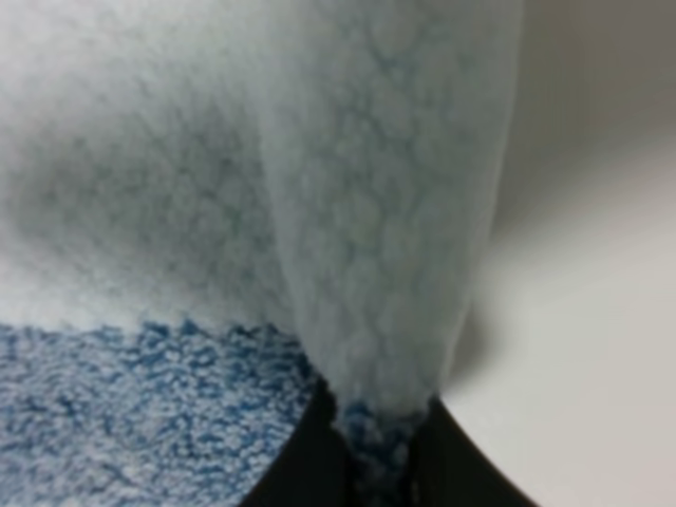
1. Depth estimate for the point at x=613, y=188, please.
13.8 cm.
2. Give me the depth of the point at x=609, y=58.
12.9 cm.
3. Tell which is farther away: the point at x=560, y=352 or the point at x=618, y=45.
The point at x=560, y=352.
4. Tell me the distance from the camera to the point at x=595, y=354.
15.1 cm.
